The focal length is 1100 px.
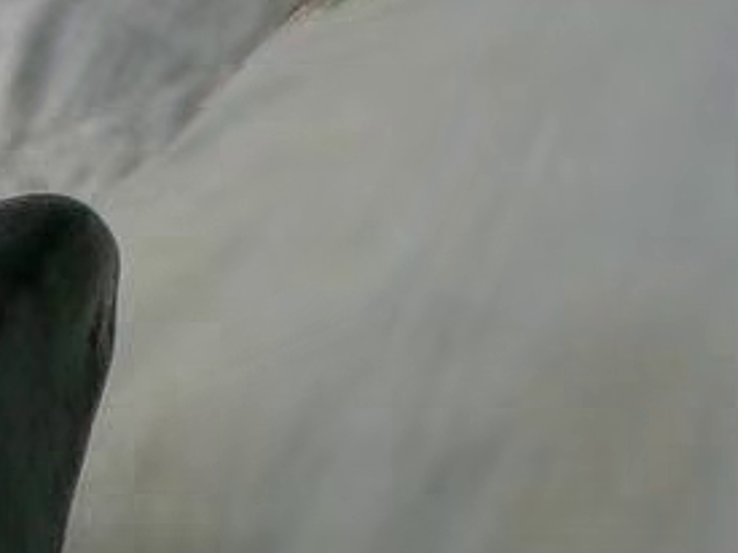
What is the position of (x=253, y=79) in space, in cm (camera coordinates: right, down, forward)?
(-2.5, -4.3, 23.3)

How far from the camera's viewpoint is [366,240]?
6.87 inches

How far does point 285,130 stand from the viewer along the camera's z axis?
20.4 cm

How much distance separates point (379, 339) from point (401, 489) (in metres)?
0.02

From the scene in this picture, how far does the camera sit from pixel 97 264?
0.326 feet

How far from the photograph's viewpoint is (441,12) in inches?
8.32

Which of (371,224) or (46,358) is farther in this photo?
(371,224)

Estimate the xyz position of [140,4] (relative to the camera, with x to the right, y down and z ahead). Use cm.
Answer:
(-10.4, -12.5, 49.3)

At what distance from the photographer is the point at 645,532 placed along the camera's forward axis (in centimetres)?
14.6

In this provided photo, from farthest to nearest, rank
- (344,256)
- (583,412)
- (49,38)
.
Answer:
(49,38) → (344,256) → (583,412)

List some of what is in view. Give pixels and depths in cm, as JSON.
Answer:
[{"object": "pillow", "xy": [685, 30], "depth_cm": 18.2}]

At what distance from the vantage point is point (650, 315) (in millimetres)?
153

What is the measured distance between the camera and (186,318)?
181 mm

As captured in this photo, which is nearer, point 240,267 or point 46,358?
point 46,358

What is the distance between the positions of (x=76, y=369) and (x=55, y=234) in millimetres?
12

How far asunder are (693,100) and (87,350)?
11.1 centimetres

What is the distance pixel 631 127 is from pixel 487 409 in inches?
2.02

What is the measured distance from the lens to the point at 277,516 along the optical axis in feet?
0.54
